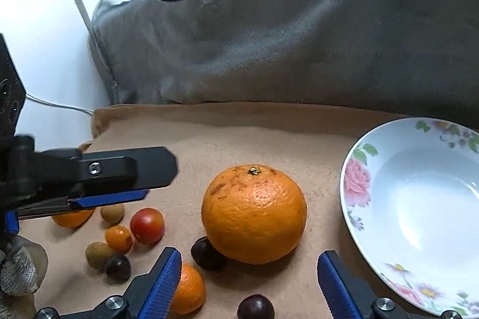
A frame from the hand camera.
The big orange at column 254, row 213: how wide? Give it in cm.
Maybe 6.7 centimetres.
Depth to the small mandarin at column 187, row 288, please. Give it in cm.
14.9 centimetres, roughly.
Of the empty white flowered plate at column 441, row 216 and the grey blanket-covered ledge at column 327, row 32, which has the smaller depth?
The empty white flowered plate is in front.
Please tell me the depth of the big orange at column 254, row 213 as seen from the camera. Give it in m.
I'd estimate 0.143 metres.
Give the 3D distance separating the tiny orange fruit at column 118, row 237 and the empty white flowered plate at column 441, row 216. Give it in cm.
I'd say 27.5 centimetres.
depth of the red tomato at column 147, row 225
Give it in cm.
Approximately 20.2 centimetres.
